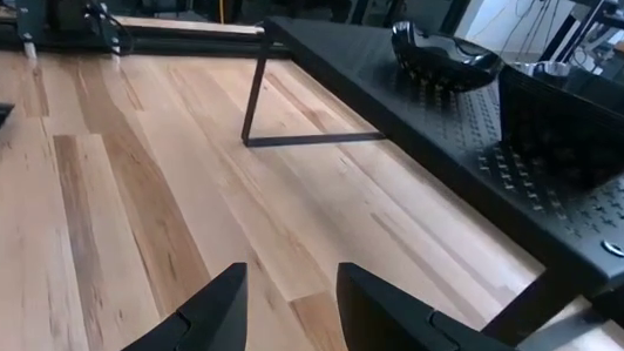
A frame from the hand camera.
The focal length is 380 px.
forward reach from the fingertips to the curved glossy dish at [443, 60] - 0.183 m
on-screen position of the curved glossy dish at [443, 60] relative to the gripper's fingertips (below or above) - Above
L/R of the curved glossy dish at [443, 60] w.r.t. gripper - Right
